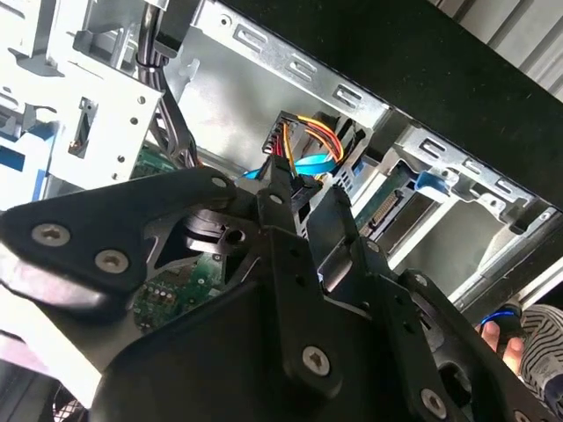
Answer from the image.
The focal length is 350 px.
camera-nearest of the point at (523, 162) and the point at (277, 383):
The point at (277, 383).
the point at (507, 272) observed depth:
7.5 in.
estimated depth of the point at (298, 347):
2.5 in.
